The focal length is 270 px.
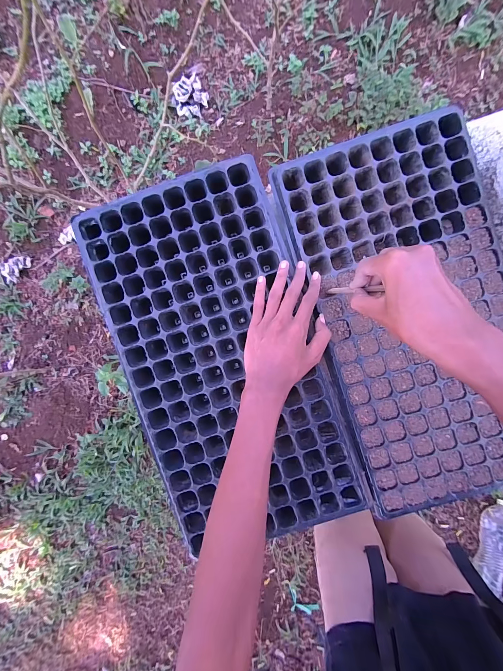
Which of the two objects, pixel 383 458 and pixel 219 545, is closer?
pixel 219 545

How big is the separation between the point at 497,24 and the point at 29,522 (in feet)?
9.39

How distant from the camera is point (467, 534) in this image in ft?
3.43

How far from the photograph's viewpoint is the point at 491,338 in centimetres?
21.6

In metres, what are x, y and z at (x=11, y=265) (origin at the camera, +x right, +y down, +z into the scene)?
(-1.073, -0.311, 1.217)

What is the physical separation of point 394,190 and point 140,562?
1647 mm

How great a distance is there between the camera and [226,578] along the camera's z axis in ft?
0.80

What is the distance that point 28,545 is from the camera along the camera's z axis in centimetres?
124.3

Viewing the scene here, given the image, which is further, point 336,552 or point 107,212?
point 336,552

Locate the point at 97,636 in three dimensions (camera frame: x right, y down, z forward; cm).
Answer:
(-72.4, 141.0, 127.3)

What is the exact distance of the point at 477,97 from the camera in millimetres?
1102

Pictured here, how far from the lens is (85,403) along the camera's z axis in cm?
117.6

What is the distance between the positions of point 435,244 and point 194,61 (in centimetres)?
145.4

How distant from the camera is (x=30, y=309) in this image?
4.087 feet

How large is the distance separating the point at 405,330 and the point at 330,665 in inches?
19.94

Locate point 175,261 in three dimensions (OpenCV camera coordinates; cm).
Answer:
(-10.9, -10.6, 38.8)

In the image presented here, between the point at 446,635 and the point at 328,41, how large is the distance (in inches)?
68.06

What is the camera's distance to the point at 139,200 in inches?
15.05

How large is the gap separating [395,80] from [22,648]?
2.94 meters

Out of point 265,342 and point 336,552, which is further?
point 336,552

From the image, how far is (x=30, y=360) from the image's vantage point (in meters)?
1.16

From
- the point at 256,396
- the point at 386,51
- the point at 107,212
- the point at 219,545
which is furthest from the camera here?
the point at 386,51

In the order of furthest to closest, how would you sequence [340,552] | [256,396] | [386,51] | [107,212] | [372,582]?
1. [386,51]
2. [340,552]
3. [372,582]
4. [107,212]
5. [256,396]
